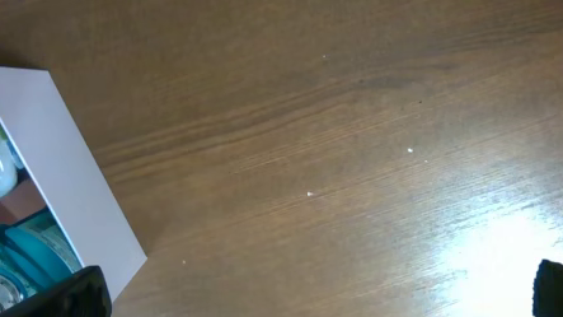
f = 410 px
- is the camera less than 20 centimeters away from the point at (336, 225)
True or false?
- false
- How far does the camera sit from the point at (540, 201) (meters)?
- Roughly 0.384 meters.
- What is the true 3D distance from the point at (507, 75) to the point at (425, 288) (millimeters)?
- Best guess: 217 millimeters.
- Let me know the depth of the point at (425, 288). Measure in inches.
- Estimated at 15.7 inches.
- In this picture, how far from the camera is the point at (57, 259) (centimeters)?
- 29.1 centimeters, roughly.
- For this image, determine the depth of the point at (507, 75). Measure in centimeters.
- Looks like 36.5 centimeters.
